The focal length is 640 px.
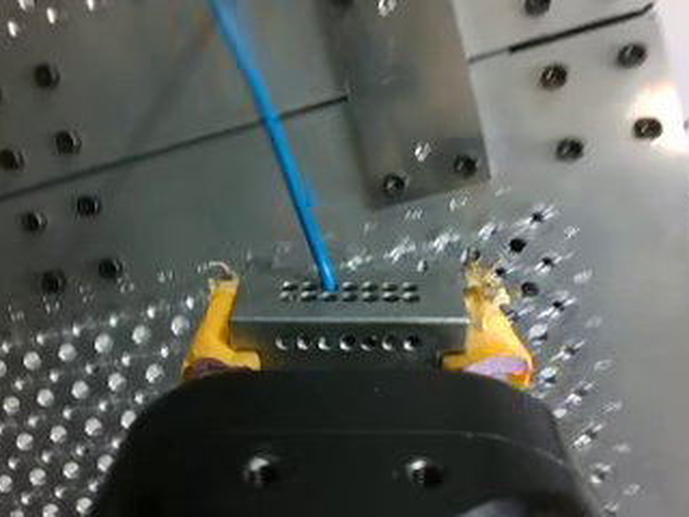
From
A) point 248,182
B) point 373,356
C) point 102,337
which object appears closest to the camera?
point 373,356

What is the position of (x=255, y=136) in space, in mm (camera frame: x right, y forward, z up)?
(-40, 286, 54)

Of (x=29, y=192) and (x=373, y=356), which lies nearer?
(x=373, y=356)

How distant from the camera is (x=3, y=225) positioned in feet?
1.02

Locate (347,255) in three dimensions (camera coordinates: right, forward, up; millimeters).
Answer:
(1, 290, 1)

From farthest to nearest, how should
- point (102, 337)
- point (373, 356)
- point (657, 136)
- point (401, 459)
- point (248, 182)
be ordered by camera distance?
point (102, 337)
point (248, 182)
point (657, 136)
point (373, 356)
point (401, 459)

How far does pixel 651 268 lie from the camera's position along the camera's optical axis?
0.891 ft

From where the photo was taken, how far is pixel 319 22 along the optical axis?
274 millimetres

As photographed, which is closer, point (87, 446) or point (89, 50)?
point (89, 50)

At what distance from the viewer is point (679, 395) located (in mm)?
279

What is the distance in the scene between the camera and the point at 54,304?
1.035 ft

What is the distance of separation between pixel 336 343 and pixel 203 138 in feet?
0.63

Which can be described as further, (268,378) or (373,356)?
(373,356)

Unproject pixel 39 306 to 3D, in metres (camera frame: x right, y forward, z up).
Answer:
(-0.149, 0.317, -0.024)

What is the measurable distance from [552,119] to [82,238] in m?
0.22

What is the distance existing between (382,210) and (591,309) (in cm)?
10.0

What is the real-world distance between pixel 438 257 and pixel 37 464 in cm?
23.1

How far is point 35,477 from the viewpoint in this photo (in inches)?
13.21

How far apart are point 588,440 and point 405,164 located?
0.15 meters

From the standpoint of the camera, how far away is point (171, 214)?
29.8 centimetres

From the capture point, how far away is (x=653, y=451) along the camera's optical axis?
0.936 ft

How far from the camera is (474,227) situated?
0.28 m

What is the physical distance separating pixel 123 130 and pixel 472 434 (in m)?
0.26
